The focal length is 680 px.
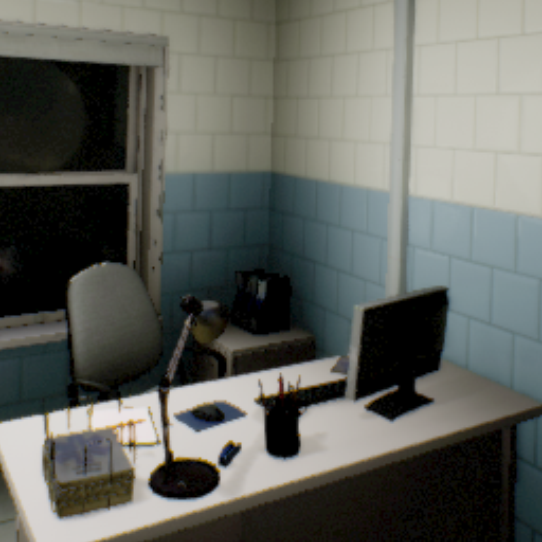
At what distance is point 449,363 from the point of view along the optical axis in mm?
3254

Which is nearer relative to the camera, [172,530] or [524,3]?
[172,530]

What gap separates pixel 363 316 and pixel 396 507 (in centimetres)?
67

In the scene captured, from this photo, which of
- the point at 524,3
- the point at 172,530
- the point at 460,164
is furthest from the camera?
the point at 460,164

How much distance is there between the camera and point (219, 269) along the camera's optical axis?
14.8 ft

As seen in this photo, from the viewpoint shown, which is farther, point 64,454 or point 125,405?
point 125,405

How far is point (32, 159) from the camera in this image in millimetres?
3933

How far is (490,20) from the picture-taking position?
278cm

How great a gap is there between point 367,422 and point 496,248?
0.93m

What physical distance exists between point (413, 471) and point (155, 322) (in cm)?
154

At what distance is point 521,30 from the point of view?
104 inches

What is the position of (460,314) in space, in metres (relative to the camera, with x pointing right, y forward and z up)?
(0.87, 3.20, -0.16)

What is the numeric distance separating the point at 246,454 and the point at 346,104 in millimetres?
2083

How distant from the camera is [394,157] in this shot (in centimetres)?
337

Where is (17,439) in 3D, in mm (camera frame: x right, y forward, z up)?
(-834, 2475, -517)

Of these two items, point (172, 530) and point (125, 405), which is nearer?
point (172, 530)

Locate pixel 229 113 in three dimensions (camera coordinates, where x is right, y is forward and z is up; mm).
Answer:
(-266, 4293, 1041)

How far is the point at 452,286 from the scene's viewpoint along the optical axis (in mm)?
3216

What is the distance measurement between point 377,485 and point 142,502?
2.84 ft

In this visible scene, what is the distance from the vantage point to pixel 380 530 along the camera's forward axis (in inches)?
103

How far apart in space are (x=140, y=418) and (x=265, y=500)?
632mm

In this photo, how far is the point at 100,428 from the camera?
91.7 inches

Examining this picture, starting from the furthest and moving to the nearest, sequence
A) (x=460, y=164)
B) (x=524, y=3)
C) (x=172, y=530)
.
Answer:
(x=460, y=164)
(x=524, y=3)
(x=172, y=530)
